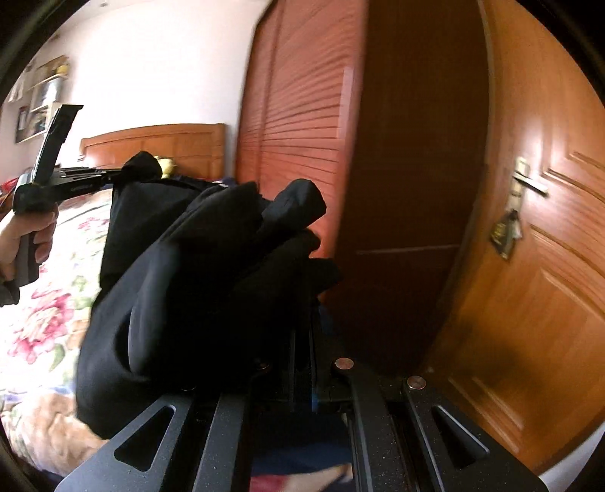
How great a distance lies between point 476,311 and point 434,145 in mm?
539

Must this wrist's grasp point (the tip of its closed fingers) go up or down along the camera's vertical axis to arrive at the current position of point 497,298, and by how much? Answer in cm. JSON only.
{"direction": "down", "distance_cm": 8.7}

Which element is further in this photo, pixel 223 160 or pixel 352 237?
pixel 223 160

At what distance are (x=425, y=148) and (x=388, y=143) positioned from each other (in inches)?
4.22

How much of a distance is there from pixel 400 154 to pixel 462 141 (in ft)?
0.712

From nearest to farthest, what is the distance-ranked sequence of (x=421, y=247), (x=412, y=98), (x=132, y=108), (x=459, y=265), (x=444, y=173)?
(x=412, y=98) < (x=444, y=173) < (x=421, y=247) < (x=459, y=265) < (x=132, y=108)

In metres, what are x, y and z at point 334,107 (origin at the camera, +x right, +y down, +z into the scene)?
(0.067, -0.305, 0.398)

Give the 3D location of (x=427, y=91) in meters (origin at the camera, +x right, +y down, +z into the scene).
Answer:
(0.256, -0.339, 0.331)

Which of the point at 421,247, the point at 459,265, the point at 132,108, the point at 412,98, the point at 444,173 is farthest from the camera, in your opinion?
the point at 132,108

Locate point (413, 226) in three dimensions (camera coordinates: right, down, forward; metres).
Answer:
(0.263, -0.073, 0.499)

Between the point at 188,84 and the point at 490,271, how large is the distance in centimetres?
228.5

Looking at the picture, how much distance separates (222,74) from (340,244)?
196.4 centimetres

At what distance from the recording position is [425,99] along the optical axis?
34.2 centimetres

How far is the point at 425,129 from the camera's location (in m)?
0.381

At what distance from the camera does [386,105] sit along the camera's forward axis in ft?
1.100

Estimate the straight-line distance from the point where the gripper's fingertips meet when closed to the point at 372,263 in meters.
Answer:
0.406

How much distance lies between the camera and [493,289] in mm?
528

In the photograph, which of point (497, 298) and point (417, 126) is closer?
point (417, 126)

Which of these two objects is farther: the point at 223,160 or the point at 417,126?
the point at 223,160

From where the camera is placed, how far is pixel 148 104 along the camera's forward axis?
130.8 centimetres

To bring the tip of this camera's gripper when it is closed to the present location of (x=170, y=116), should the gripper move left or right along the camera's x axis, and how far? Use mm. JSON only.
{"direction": "left", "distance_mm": 1089}

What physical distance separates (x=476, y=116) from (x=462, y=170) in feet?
0.532

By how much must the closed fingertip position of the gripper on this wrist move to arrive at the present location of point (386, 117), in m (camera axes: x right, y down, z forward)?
(0.154, -0.292, 0.220)

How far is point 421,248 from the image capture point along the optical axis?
0.543 metres

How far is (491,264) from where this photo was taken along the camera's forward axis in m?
0.535

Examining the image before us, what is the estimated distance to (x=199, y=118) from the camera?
155.9cm

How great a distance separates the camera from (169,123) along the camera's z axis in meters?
1.473
